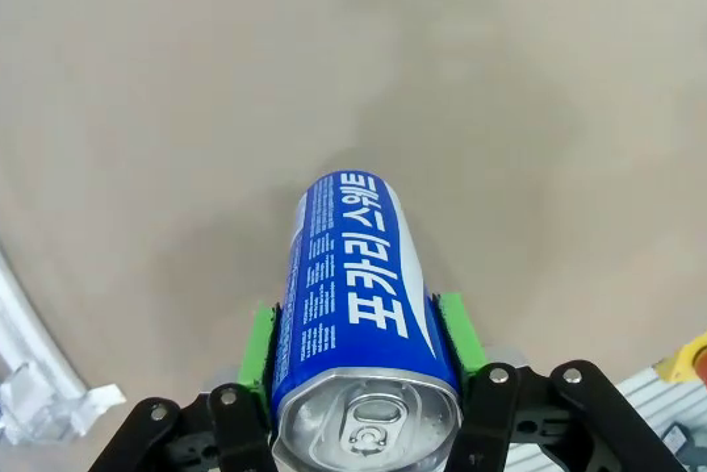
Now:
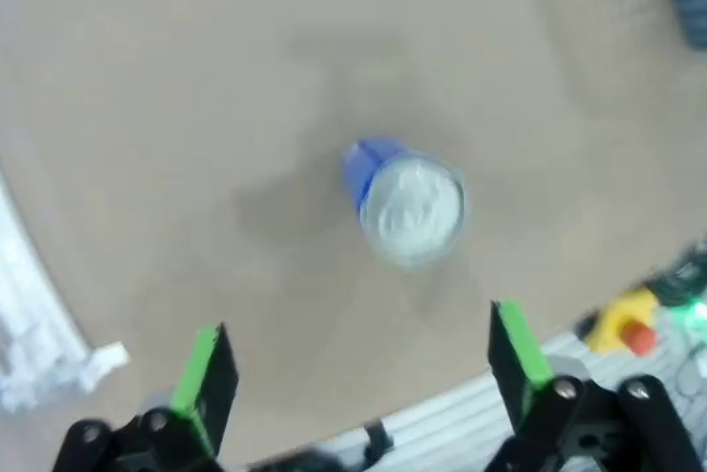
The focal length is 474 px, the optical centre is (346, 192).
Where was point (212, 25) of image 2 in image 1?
[180, 16]
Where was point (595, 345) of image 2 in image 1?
[668, 376]
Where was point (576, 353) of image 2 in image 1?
[644, 379]
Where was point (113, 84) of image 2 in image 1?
[74, 98]
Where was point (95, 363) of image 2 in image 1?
[89, 404]
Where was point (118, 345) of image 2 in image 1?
[113, 386]
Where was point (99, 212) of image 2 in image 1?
[74, 246]
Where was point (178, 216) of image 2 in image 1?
[159, 253]
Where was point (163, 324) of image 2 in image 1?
[156, 369]
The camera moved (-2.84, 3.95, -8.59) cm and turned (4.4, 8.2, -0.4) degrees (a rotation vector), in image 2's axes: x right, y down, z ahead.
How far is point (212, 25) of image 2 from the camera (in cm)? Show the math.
Match in image 1: (180, 16)
Lens distortion: too large to triangulate
Depth by eye ≈ 31.6 cm
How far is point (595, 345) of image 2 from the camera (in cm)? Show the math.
Match in image 1: (668, 376)
Lens distortion: too large to triangulate
Depth by eye ≈ 50.1 cm
